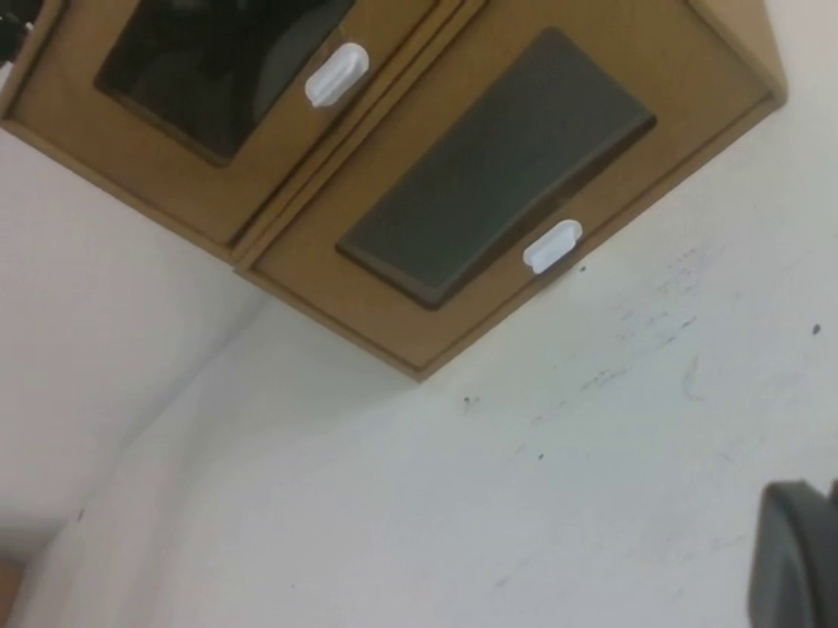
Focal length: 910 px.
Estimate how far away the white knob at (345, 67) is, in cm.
45.5
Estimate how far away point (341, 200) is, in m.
0.494
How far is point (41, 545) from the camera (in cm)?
136.6
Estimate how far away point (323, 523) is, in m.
0.630
